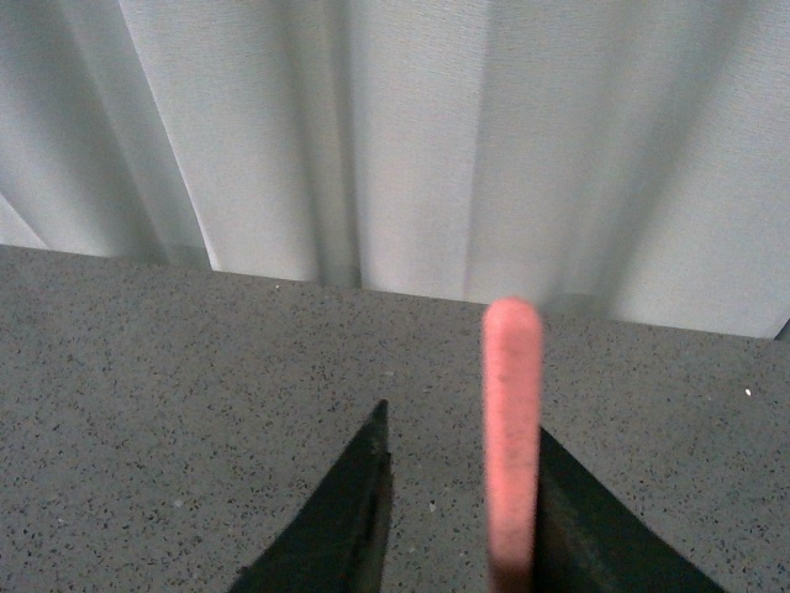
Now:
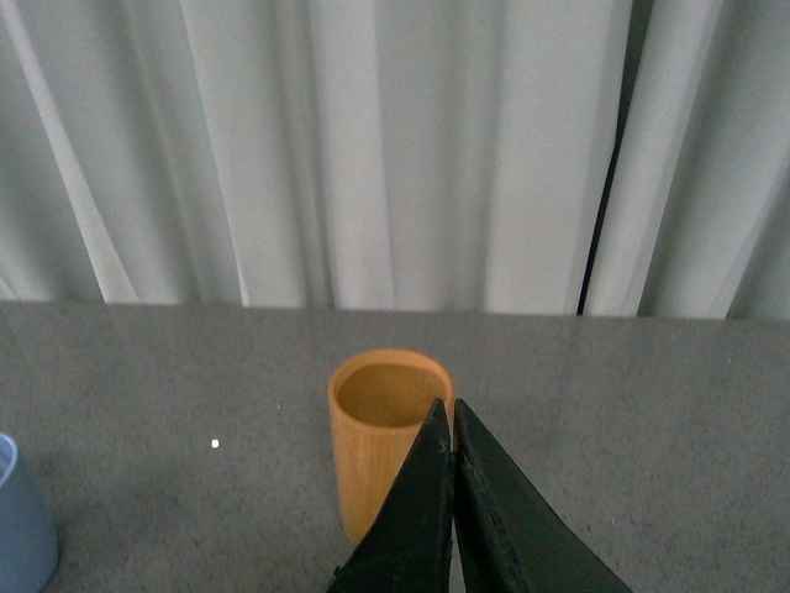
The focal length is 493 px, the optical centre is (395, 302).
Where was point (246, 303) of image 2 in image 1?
[215, 267]
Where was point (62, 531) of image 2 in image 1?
out of view
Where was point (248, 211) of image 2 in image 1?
[202, 116]
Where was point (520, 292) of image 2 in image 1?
[698, 300]
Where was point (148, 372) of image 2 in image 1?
[22, 409]
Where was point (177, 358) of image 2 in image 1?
[79, 381]
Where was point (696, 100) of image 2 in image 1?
out of view
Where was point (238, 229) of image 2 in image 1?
[187, 149]
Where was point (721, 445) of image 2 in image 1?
out of view
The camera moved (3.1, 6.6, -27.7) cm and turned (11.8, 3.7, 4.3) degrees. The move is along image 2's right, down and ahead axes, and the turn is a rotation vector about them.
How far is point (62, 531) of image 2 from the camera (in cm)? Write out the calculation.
In image 1: out of view, so can't triangulate
Estimated depth ≈ 37.8 cm
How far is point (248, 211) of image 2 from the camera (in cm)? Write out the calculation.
In image 1: (202, 116)
Lens distortion: small
With the camera's turn undone = (202, 116) rotated by (-11.8, -3.7, -4.3) degrees = (166, 237)
Shift in x = 166 - 248 = -82 px
Pixels from centre = 166 - 395 = -229 px
Depth = (focal length * move right - pixels from centre * move ahead) / shift = (493 * 3.1 - (-229) * (-27.7)) / (-82) = (1528.3 - 6343.3) / (-82) = -4815 / (-82) = 58.7 cm
